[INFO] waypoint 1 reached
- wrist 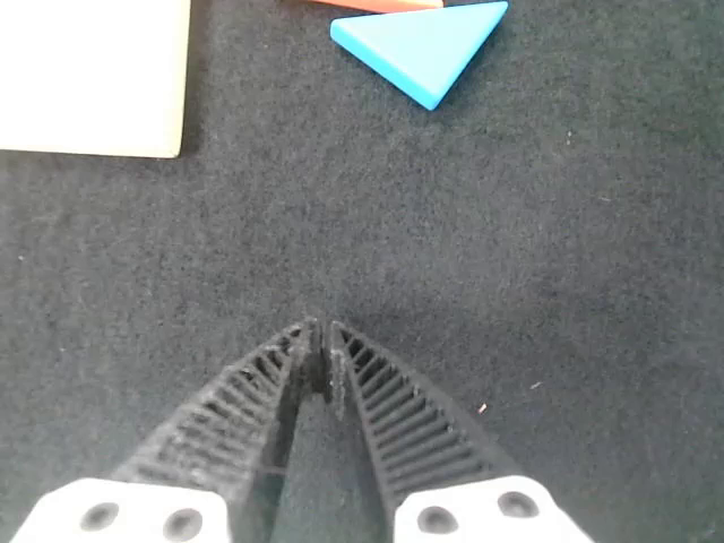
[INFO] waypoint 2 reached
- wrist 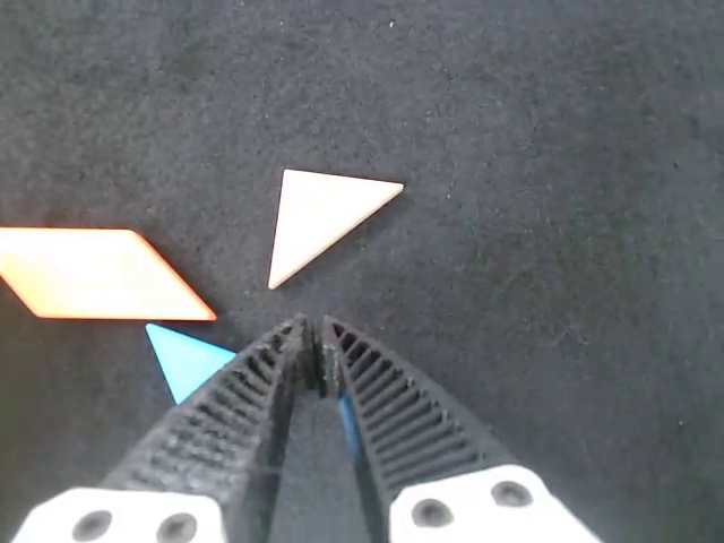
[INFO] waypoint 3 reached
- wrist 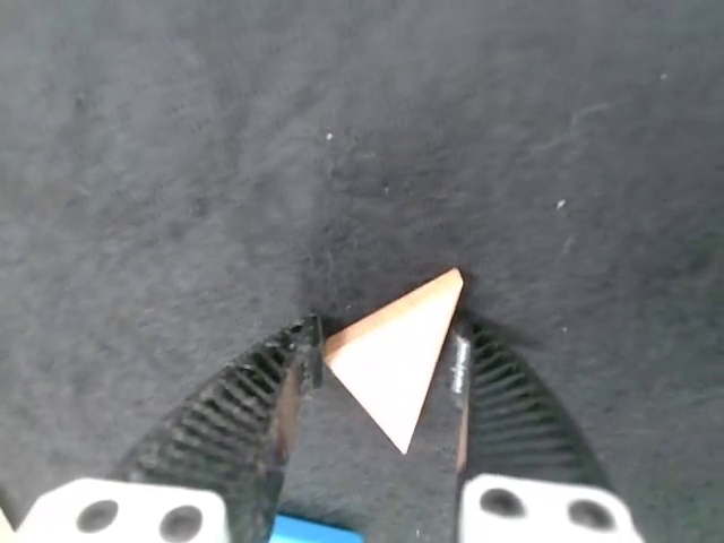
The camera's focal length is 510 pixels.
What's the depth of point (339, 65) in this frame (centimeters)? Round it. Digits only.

9

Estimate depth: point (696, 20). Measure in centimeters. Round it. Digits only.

8

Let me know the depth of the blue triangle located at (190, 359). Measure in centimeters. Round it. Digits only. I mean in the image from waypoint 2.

14

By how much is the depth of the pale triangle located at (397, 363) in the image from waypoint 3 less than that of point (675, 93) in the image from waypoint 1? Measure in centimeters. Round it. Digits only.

5

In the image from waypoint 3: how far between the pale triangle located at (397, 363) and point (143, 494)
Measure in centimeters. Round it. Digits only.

6

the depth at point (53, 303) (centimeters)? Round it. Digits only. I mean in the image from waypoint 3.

12

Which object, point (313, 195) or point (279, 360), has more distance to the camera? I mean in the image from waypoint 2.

point (313, 195)

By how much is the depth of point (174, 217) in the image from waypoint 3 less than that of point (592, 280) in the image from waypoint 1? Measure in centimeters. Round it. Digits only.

6

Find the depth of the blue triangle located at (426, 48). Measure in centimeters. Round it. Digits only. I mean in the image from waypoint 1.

15

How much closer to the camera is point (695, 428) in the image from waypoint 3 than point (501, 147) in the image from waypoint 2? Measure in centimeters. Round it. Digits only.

3

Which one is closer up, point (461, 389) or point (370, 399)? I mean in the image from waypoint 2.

point (370, 399)

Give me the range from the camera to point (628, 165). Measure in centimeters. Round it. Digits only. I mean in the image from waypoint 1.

16

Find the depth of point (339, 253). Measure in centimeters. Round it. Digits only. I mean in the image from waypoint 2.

15

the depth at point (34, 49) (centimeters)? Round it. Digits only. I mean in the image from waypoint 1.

15

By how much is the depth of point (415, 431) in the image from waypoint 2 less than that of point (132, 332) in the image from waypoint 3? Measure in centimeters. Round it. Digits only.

3

